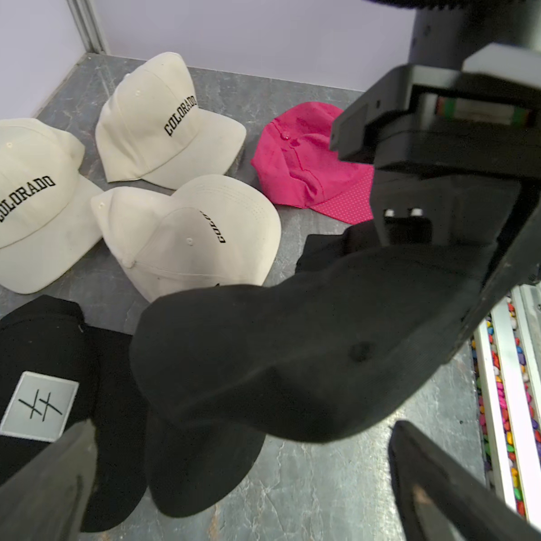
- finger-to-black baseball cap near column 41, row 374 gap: 26.6 cm
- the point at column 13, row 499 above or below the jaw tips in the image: Below
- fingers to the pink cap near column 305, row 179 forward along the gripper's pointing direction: 37.4 cm
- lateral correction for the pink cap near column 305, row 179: Right: 10.0 cm
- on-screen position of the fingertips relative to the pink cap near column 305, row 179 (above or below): Below
